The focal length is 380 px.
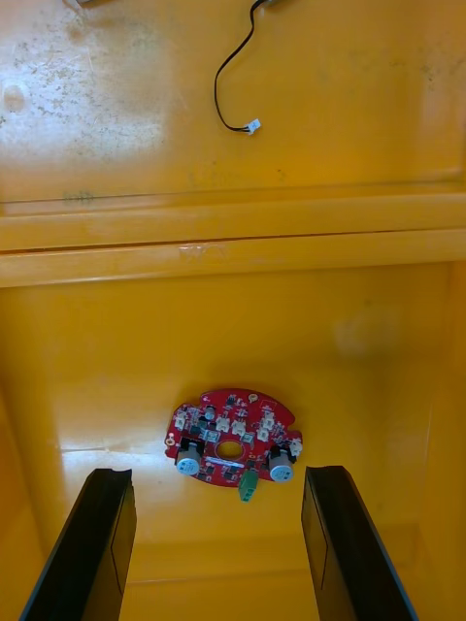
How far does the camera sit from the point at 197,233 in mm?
168

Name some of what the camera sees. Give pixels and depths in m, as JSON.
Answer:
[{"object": "board", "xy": [234, 446], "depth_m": 0.269}]

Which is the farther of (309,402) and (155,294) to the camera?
(309,402)

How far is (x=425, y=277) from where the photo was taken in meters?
0.243

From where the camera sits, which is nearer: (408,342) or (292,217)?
(292,217)

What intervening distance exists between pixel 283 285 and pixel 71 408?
168 millimetres

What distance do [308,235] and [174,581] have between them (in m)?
0.308

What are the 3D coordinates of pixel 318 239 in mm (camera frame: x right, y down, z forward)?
(42, -28, 170)

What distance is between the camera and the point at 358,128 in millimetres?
217

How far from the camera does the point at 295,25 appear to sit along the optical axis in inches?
7.90

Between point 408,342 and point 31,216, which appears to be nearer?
point 31,216

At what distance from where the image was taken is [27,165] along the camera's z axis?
8.56 inches

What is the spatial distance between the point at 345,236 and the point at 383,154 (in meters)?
0.086

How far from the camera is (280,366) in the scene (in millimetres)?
258

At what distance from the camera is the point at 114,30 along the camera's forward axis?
0.199m

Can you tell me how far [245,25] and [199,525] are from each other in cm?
33.8

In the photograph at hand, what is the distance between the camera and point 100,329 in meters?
0.247

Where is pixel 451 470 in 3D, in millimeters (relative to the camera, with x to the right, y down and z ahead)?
(158, 117, 260)
